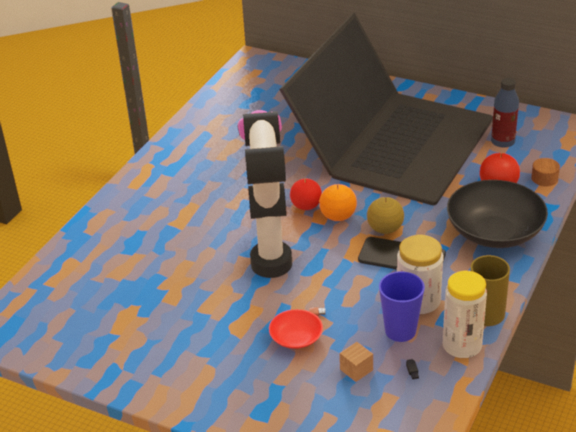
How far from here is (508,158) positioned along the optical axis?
223.3 cm

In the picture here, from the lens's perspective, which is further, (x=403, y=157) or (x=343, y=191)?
(x=403, y=157)

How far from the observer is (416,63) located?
2619 millimetres

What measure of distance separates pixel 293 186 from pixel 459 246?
0.35 m

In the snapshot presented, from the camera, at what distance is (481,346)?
6.251 ft

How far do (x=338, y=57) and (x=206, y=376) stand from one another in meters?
0.85

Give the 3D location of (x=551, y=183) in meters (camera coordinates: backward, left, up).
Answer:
(-2.269, -0.543, 0.067)

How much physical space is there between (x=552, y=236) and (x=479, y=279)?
0.37 m

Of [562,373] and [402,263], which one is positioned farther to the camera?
[562,373]

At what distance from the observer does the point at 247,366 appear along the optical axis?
75.21 inches

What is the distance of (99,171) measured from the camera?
3.94 m

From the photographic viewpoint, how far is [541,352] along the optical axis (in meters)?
2.99

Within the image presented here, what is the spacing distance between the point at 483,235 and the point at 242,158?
0.56 m

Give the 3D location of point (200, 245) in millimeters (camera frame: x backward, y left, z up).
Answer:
(-2175, 173, -58)

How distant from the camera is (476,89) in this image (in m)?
2.59

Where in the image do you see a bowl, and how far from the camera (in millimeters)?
(497, 213), 2204 millimeters

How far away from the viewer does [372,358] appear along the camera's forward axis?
187.1 cm

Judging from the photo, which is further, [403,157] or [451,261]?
[403,157]
